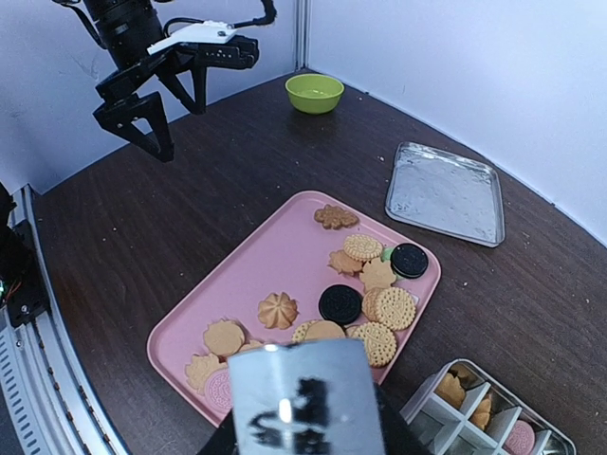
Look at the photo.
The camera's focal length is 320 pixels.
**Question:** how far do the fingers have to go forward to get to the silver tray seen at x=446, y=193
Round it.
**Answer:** Approximately 39 centimeters.

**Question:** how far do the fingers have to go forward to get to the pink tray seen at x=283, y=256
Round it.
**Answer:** Approximately 28 centimeters.

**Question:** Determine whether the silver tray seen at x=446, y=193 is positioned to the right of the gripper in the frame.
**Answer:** Yes.

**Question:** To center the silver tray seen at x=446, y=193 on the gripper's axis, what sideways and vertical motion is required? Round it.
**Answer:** Right by 21 centimeters / down by 6 centimeters.

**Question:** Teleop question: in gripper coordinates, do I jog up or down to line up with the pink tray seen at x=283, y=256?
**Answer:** Down.

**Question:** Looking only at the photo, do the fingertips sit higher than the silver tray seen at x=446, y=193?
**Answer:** No.

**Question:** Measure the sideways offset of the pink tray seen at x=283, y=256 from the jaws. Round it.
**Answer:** Left by 3 centimeters.

